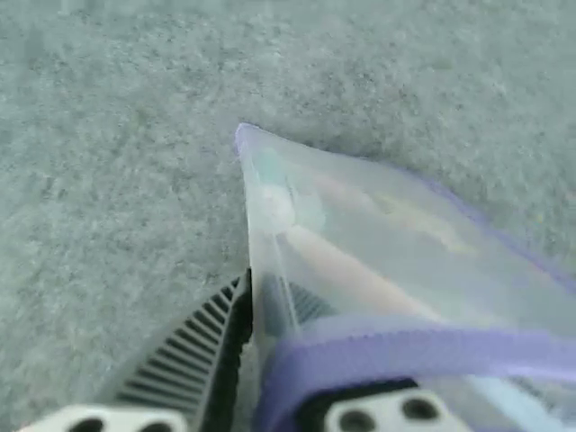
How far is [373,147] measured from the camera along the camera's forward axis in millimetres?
290

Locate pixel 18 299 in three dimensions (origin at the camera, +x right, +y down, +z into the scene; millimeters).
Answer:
(-151, 47, 230)

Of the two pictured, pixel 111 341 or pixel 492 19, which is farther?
pixel 492 19

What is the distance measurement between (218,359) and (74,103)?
207 mm

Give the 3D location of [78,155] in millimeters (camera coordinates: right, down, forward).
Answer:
(-122, -36, 240)

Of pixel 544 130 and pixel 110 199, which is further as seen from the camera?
pixel 544 130

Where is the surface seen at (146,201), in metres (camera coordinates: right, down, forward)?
(-0.086, -0.009, 0.249)

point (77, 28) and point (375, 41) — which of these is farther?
point (375, 41)

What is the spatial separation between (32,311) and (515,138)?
35.8cm

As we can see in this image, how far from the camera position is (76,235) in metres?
0.238

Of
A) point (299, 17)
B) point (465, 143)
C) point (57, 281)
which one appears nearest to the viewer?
point (57, 281)

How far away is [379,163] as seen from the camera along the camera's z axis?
0.955 feet

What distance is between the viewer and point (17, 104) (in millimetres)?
232

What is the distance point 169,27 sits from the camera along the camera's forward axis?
0.255 meters

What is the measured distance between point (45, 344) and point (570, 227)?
39.2cm

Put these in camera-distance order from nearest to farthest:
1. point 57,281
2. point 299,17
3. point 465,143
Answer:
point 57,281 < point 299,17 < point 465,143

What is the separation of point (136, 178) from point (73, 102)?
0.184 feet

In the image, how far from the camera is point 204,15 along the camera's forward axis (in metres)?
0.261

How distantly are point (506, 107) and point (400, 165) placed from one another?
0.349ft

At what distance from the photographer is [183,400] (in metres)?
0.078

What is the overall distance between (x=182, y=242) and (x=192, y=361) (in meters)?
0.169

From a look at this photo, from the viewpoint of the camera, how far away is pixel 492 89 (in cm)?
31.9

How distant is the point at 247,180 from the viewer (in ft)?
0.859
